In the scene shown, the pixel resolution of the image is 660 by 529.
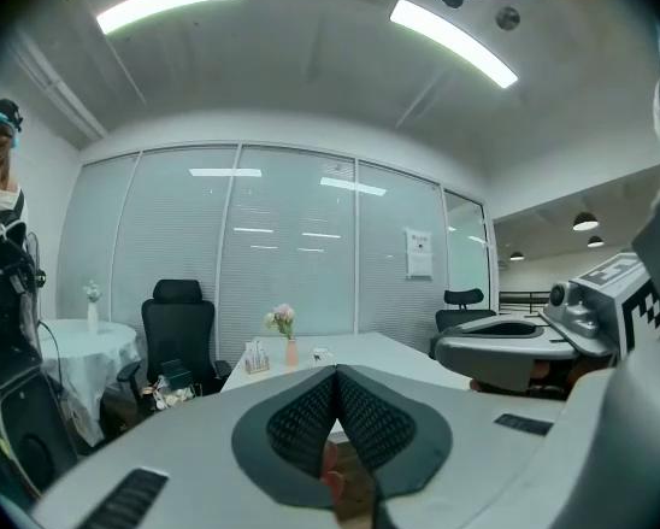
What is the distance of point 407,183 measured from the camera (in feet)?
6.008

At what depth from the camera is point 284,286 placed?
4.563ft

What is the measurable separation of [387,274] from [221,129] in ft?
7.012

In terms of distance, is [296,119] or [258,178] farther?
[296,119]

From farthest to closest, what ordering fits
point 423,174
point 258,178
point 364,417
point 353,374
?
point 423,174 > point 258,178 > point 353,374 > point 364,417

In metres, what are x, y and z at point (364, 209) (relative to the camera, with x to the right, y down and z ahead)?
(0.316, -0.518, 1.640)

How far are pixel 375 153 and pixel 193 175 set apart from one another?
1792 mm

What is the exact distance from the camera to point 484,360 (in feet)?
0.268

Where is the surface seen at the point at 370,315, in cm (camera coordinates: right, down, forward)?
(35.2, 44.3, 152.9)

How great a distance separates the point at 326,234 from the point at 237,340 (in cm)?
111.2

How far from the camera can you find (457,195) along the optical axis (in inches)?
82.33

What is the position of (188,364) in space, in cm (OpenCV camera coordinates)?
(-98.5, 67.8, 97.7)

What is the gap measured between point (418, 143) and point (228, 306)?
2.784 metres

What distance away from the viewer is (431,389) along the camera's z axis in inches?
2.35

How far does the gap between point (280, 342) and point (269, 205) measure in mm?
1071

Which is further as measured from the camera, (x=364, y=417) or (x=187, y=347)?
(x=187, y=347)

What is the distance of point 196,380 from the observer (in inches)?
38.45

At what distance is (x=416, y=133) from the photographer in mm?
2007

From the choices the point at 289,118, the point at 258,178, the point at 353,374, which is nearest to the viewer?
the point at 353,374

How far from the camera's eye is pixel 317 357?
75.4 cm

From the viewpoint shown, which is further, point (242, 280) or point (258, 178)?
point (258, 178)

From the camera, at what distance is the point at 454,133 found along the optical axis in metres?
2.268

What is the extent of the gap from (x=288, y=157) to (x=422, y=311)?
6.454ft
